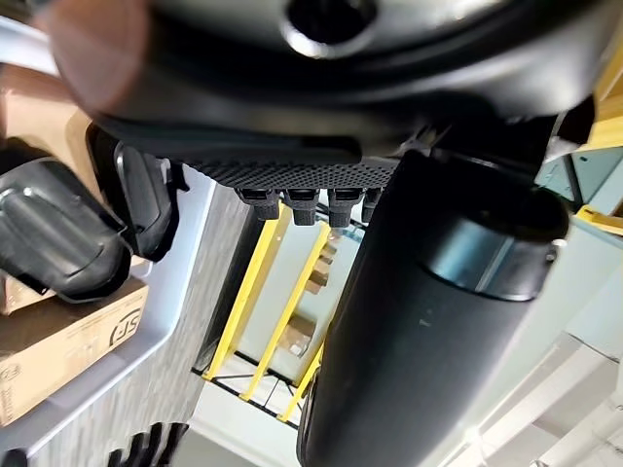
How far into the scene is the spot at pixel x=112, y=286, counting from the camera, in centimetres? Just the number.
53.5

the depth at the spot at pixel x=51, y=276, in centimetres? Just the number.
41.6

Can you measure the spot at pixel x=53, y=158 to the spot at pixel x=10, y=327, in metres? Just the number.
0.260

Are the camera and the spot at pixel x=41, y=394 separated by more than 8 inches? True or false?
true

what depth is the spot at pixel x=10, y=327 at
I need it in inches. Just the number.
16.3

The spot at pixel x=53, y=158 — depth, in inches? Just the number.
14.0

